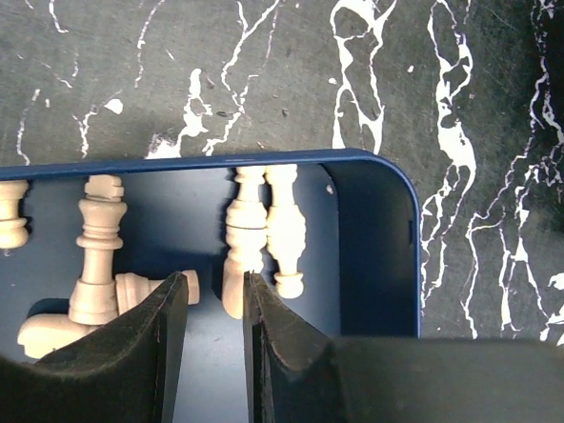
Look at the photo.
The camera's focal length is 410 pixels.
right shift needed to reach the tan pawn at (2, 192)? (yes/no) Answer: no
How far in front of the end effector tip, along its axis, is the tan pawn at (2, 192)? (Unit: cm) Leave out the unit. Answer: 1.8
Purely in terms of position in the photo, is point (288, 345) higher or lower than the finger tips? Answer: lower
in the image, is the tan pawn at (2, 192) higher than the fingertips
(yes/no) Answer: yes
